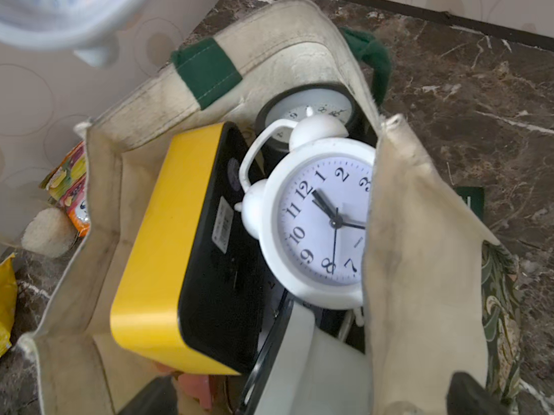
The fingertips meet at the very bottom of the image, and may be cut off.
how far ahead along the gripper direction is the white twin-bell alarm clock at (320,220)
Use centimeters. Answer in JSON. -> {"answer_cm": 10.3}
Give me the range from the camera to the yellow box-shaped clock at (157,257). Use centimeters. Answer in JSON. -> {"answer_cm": 18.3}
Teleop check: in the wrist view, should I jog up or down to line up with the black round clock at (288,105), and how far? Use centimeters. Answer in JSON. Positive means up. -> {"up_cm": 3.1}
